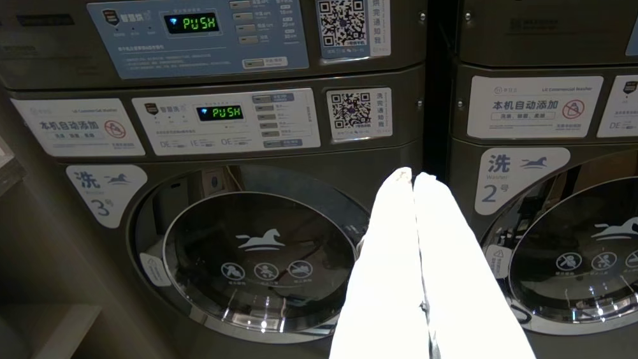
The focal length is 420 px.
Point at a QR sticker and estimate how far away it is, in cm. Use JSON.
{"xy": [341, 12], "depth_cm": 56.4}
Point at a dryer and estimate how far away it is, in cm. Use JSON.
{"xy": [225, 124], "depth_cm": 66.5}
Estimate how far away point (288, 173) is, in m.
0.741
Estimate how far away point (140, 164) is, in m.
0.727
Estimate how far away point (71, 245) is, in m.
0.888
